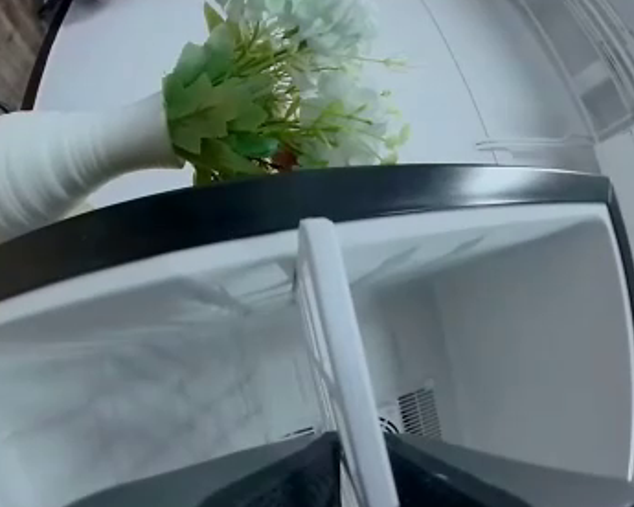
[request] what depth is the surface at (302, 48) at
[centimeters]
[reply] 11.9
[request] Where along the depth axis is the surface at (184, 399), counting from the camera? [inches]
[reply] 9.5
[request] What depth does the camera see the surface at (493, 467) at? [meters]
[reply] 0.054
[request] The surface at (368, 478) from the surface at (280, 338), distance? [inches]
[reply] 8.4
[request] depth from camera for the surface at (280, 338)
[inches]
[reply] 10.7
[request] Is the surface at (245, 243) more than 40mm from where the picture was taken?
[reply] Yes.
